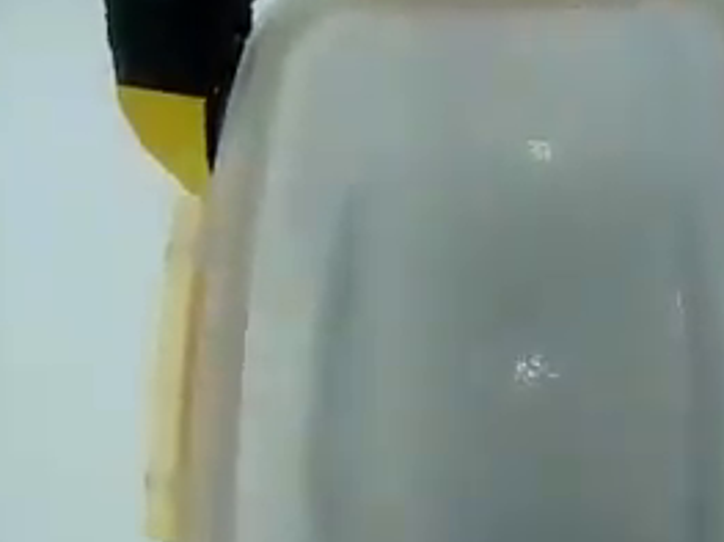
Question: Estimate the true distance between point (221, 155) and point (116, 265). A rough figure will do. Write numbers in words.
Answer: one hundred twelve millimetres

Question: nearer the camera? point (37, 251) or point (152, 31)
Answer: point (152, 31)

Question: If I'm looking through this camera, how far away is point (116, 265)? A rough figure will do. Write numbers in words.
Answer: two hundred eight millimetres

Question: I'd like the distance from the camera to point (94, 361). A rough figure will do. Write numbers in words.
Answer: one hundred ninety-nine millimetres

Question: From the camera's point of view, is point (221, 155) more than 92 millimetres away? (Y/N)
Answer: Y

